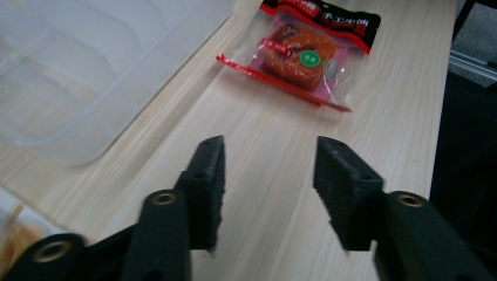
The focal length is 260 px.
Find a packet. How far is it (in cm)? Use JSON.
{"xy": [303, 50], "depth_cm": 21.0}
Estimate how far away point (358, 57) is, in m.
0.239
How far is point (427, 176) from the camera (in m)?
0.186
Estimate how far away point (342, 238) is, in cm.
7.9
